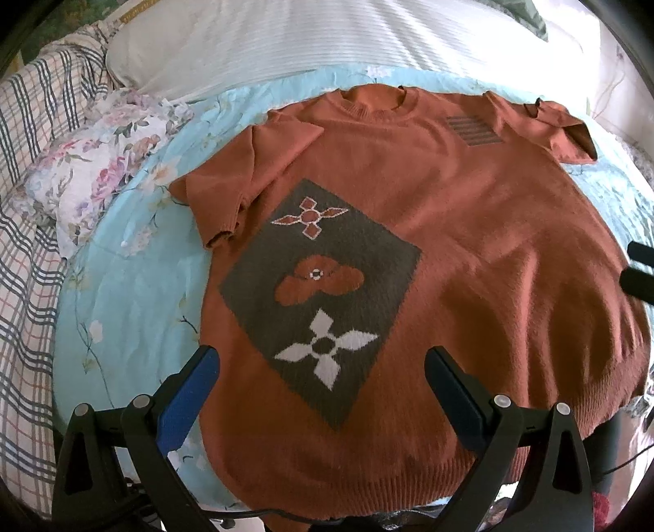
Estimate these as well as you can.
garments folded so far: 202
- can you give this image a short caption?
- knit top laid out on a bed
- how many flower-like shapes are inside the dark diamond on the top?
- there are three flower-like shapes in the diamond.
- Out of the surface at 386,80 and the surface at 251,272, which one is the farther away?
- The surface at 386,80.
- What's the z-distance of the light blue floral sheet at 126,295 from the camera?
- About 25.3 centimetres.
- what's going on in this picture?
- a rust-orange short-sleeved knit top is spread out on a bed with a light blue floral sheet, with black gripper parts reaching in from the edges.
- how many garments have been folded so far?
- 202 garments
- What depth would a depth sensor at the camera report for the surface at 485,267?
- About 18.6 centimetres.
